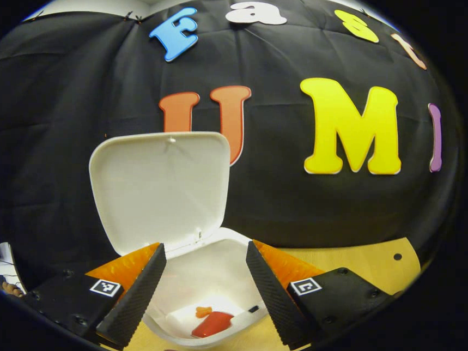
### Please report the distance between the lens and the bin lid at (162, 187). Report lengths in cm.
Around 19.6 cm.

### Let me know the depth of the white bin at (211, 271). Report lengths in cm.
Around 28.5 cm.

### How far does the bin lid at (162, 187) sit from the white bin at (211, 271) (cm)?
Around 21.7 cm.

### how much behind the point at (153, 196) is the point at (174, 244)
Report lengths in cm.
Around 4.4 cm.

### what depth is the point at (183, 200) at
Report lengths in cm.
Around 22.7 cm.

### camera to the point at (86, 255) distance pls
Report lengths in cm.
Around 48.0 cm.

